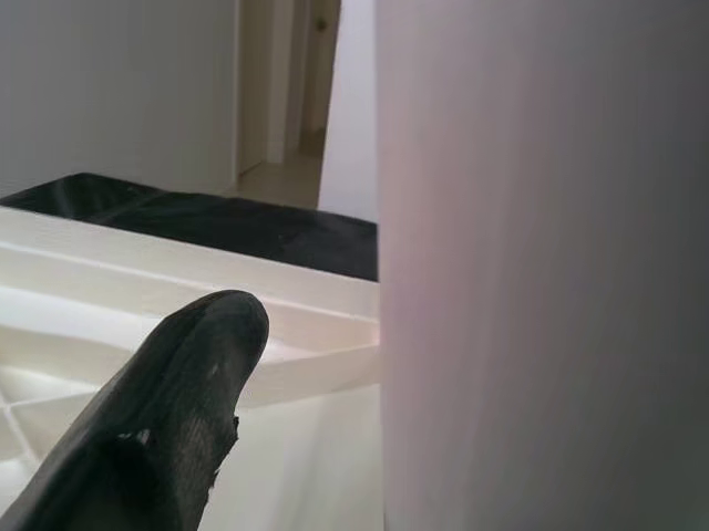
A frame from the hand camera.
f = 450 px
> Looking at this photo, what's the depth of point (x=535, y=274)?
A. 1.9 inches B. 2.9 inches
B
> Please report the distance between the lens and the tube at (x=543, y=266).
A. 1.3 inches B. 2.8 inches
B
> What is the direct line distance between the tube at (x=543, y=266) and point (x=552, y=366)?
0.7 inches
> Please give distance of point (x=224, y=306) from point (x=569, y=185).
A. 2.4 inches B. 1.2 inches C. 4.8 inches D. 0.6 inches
A
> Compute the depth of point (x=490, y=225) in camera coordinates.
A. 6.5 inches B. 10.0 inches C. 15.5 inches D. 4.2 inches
D
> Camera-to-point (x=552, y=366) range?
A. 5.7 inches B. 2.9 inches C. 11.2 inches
B
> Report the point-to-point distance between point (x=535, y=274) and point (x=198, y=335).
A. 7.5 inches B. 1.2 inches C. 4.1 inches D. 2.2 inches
D
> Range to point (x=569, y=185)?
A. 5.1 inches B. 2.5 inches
B
